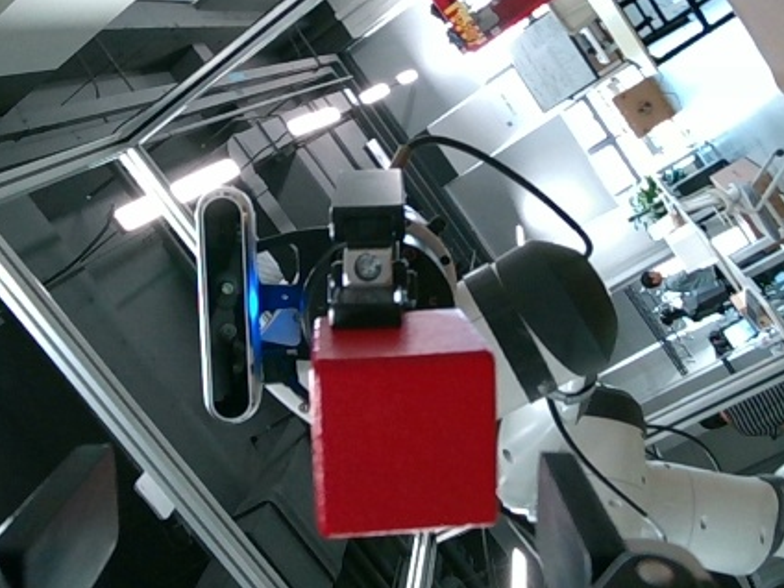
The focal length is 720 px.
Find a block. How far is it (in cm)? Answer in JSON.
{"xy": [407, 426], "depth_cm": 17.3}
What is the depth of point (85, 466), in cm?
13.6
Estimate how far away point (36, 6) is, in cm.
297.0
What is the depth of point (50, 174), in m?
1.369
